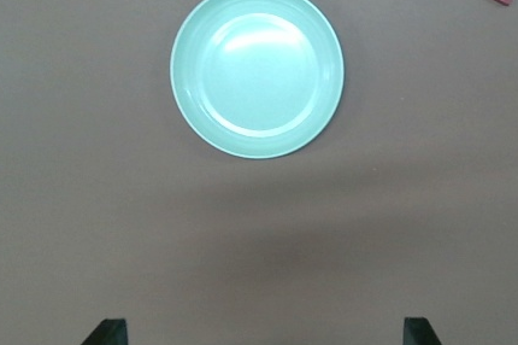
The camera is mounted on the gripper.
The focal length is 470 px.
What's the minimum gripper opening that fits around the green plate at [258, 70]? Measure in cm. Leave out the unit.
20.1
Say the depth of the green plate at [258, 70]. Measure in cm. Leave out the unit.
54.9
